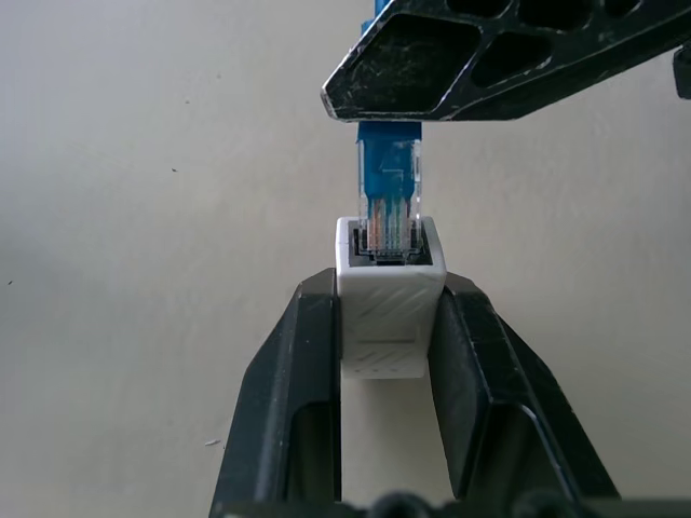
The depth of the white coupler near (390,307) is 8.2 centimeters.
Seen from the camera, of pixel (382,412) and pixel (201,109) the further one is pixel (201,109).
Of pixel (351,341) and pixel (156,282), the one in front from the camera's view is pixel (351,341).
The distance between the lens and pixel (173,227) is 12.7 centimeters.
